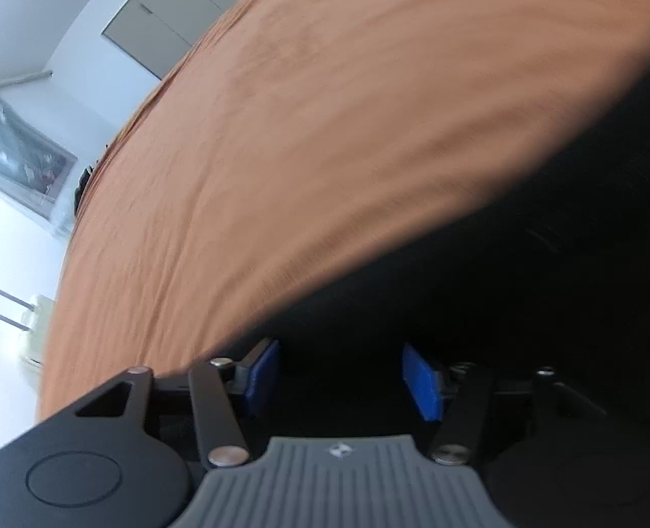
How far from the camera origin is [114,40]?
2.521 meters

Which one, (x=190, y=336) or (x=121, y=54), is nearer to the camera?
(x=190, y=336)

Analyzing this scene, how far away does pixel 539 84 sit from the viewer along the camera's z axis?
0.174 metres

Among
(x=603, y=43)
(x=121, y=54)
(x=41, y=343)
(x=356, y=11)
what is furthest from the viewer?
(x=121, y=54)

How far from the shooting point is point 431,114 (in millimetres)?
219

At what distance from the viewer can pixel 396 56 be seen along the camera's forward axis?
0.273m

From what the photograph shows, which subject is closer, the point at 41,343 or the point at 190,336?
the point at 190,336

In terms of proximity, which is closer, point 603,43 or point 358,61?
point 603,43

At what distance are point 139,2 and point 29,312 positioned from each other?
254.8 centimetres

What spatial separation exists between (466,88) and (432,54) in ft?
0.195

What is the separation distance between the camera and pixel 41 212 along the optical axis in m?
1.982

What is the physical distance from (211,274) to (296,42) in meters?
0.322

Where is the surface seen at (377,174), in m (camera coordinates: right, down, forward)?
(0.032, -0.054, 0.225)

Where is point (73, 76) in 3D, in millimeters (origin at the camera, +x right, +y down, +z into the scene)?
(-2340, -1685, 2629)

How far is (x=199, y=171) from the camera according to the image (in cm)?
41.9

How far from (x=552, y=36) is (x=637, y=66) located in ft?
0.213

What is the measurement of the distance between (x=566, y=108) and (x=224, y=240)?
0.264 metres

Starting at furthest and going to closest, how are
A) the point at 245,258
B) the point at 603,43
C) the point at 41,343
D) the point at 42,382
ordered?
1. the point at 41,343
2. the point at 42,382
3. the point at 245,258
4. the point at 603,43

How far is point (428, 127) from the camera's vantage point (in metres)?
0.215

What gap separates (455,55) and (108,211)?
69.8 centimetres

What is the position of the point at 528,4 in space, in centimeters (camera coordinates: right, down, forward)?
(14.8, -19.3, 20.4)

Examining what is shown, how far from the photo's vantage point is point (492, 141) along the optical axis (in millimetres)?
181

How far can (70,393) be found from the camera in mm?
445
